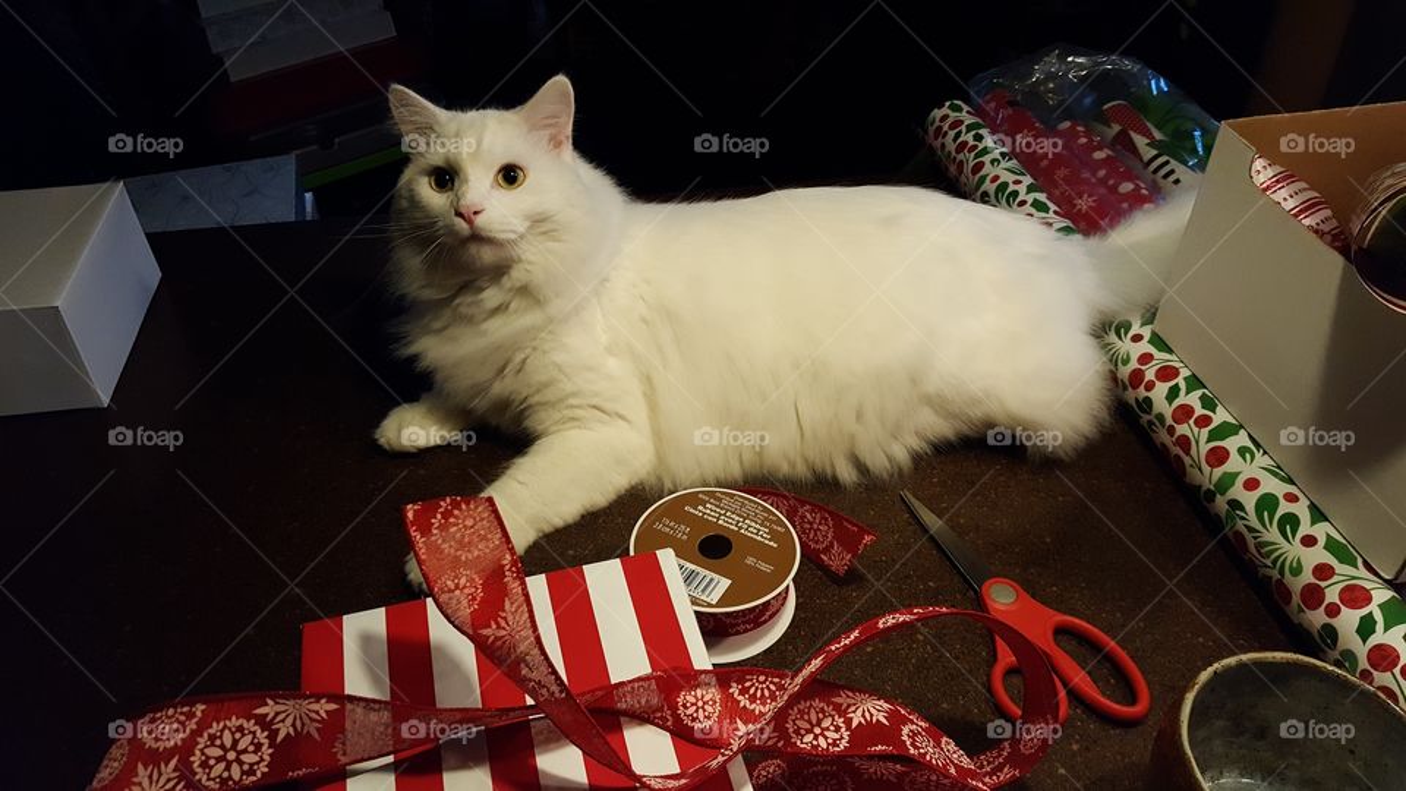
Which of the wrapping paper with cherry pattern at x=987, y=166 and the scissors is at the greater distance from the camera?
wrapping paper with cherry pattern
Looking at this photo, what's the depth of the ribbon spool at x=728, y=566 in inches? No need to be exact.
24
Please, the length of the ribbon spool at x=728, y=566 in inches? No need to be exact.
4
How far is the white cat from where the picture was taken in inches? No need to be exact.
28
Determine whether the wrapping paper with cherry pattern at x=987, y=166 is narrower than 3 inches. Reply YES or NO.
YES
